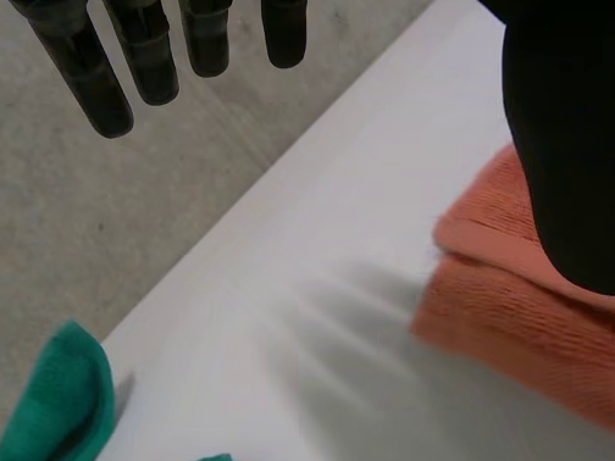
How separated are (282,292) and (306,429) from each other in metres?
0.132

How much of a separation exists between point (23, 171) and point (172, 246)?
190mm

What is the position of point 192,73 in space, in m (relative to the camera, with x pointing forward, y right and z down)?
(0.597, -0.144, -0.195)

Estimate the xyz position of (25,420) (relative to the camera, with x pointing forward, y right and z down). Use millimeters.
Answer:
(343, -207, 139)

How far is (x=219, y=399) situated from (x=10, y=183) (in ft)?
1.297

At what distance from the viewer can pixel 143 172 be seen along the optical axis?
58.9cm

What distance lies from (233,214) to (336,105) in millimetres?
205

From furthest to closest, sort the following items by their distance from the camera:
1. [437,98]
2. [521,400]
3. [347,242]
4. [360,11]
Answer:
1. [360,11]
2. [437,98]
3. [347,242]
4. [521,400]

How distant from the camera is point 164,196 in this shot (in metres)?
0.603

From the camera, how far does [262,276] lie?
0.394 meters

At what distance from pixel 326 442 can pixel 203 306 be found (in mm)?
246

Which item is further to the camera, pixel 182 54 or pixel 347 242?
pixel 182 54

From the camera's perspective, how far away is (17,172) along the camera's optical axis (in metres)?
0.534

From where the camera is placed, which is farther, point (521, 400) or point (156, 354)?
point (156, 354)

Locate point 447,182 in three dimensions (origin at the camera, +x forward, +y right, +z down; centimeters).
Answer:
(30.9, 8.9, -3.1)

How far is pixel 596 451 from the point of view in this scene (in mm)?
146

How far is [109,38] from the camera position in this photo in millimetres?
550

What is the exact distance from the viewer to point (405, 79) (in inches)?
20.45

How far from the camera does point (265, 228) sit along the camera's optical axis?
0.476m

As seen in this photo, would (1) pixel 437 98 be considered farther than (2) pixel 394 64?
No

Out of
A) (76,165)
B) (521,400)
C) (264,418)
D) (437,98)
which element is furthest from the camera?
(76,165)

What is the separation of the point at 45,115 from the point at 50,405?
33.8cm

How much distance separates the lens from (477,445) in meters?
0.169
